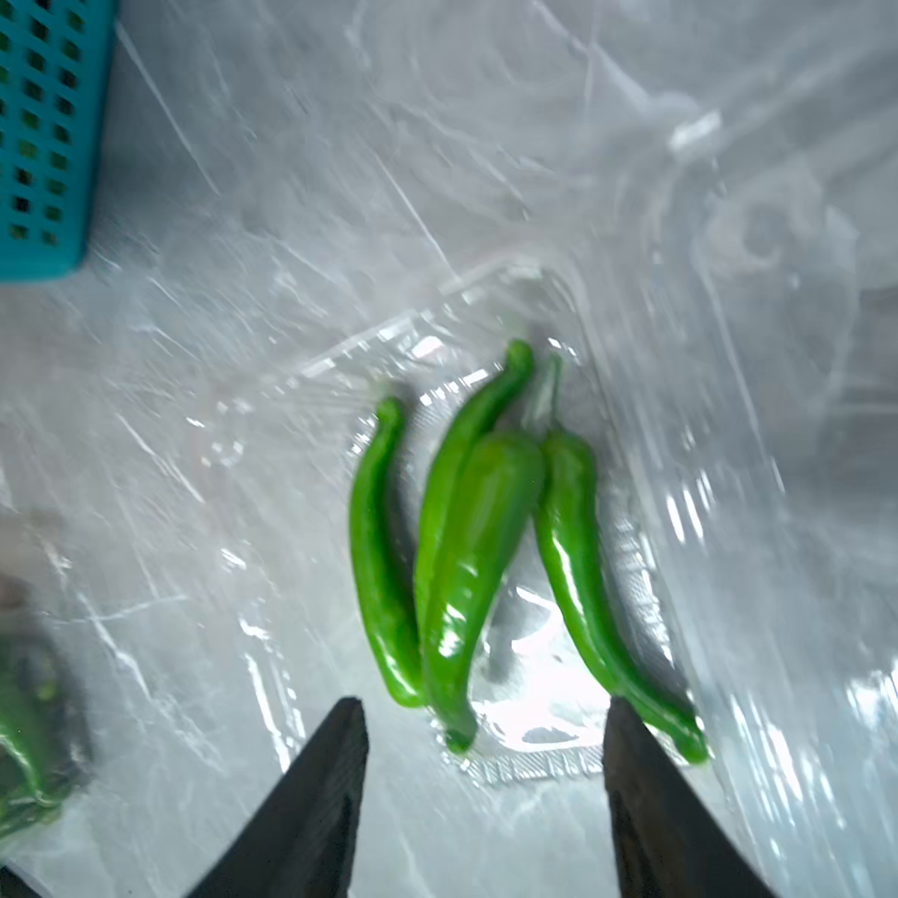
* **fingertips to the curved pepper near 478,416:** 3 in.
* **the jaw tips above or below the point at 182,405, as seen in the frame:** Below.
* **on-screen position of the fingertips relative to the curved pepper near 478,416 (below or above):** Below.
